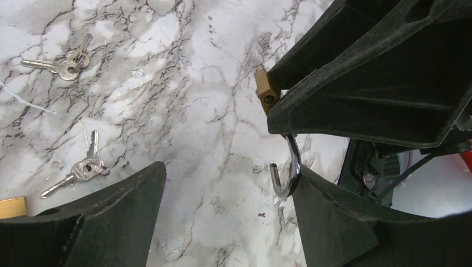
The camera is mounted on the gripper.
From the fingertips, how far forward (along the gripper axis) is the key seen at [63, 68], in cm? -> 7.5
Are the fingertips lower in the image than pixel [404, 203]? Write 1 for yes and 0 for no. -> 0
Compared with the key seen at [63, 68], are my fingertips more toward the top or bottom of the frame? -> bottom
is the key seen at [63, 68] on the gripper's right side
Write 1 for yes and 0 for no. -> 0
